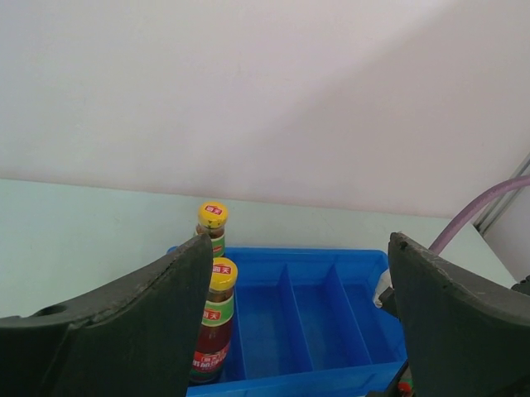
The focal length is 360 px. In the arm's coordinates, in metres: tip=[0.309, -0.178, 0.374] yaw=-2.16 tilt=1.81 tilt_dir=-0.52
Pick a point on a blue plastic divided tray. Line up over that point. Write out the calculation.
Blue plastic divided tray: pixel (349, 373)
Spot straight below the gripper: below the image
Gap right in the image ≈ 0.142 m
Gap up in the image ≈ 0.103 m
Image right, in the arm's axes = (cos(yaw), sin(yaw)) = (cos(-2.16), sin(-2.16)) = (-0.556, -0.831)
Image up, in the arm's axes = (-sin(yaw), cos(yaw)) = (0.831, -0.556)
Move = gap right × image right + gap up × image up = 0.142 × (-0.556, -0.831) + 0.103 × (0.831, -0.556) = (0.007, -0.175) m
Target = tip + move = (0.309, -0.178) + (0.007, -0.175) = (0.316, -0.353) m
Length of the move = √(0.007² + (-0.175)²) = 0.175 m
Already lined up (within 0.02 m)? 0.175 ≥ 0.02, so no
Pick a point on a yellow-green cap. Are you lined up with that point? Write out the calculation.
Yellow-green cap: pixel (223, 275)
Spot straight below the gripper: below the image
Gap right in the image ≈ -0.026 m
Gap up in the image ≈ 0.118 m
Image right, in the arm's axes = (cos(yaw), sin(yaw)) = (cos(-2.16), sin(-2.16)) = (-0.556, -0.831)
Image up, in the arm's axes = (-sin(yaw), cos(yaw)) = (0.831, -0.556)
Move = gap right × image right + gap up × image up = -0.026 × (-0.556, -0.831) + 0.118 × (0.831, -0.556) = (0.113, -0.044) m
Target = tip + move = (0.309, -0.178) + (0.113, -0.044) = (0.422, -0.222) m
Length of the move = √(0.113² + (-0.044)²) = 0.121 m
Lined up (within 0.02 m)? 0.121 ≥ 0.02, so no
